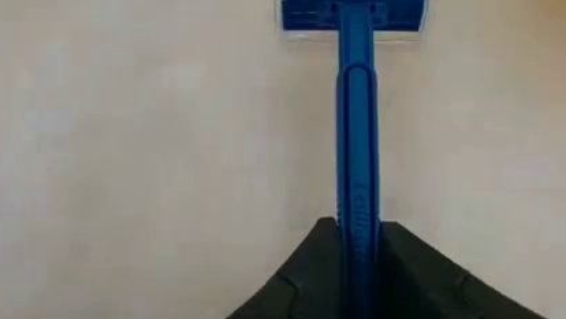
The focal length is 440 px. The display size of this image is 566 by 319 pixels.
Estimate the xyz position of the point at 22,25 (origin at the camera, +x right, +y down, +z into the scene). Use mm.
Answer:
(-86, -44, 151)

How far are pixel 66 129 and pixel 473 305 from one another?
128 mm

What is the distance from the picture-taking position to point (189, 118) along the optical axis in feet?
0.49

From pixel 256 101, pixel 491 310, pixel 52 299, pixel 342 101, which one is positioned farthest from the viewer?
pixel 256 101

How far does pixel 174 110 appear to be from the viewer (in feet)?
0.49

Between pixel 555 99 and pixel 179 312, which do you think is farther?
pixel 555 99

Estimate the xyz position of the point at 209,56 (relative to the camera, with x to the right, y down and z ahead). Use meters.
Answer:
(-0.025, -0.036, 0.156)

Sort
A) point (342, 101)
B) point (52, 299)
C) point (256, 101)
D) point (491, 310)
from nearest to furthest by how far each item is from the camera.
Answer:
point (491, 310) → point (342, 101) → point (52, 299) → point (256, 101)

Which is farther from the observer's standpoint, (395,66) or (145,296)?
(395,66)

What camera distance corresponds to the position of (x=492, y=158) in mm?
158

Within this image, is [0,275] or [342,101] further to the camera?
[0,275]

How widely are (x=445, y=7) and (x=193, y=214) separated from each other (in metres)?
0.13

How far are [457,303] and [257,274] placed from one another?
8.2 centimetres

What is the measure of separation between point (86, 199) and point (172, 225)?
0.03 meters

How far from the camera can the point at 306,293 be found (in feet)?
0.22

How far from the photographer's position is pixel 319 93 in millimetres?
157

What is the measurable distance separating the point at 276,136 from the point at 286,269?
0.08 metres

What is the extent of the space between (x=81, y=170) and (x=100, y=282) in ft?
0.11

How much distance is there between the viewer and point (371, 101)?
0.11 metres

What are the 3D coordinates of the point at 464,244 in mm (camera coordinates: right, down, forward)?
(62, 29, 147)

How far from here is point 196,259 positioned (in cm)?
13.5

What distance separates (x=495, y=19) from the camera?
0.585ft

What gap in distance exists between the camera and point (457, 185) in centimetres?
15.3
